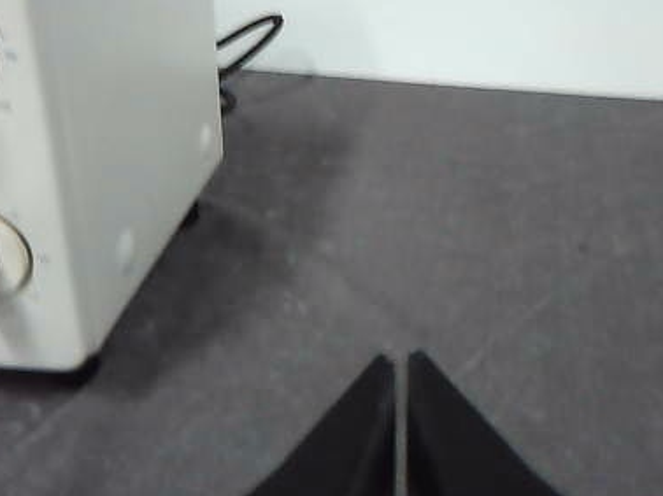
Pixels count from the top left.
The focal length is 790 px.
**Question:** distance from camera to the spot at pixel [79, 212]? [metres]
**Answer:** 0.294 metres

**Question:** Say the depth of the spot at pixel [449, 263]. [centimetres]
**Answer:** 43.9 centimetres

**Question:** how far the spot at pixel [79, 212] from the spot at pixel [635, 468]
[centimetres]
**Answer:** 23.2 centimetres

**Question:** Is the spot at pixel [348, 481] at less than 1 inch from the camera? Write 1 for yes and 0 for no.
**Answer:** 0

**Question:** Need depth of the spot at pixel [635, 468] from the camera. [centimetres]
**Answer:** 30.9 centimetres

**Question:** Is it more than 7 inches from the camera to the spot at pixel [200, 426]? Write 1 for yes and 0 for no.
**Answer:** 1

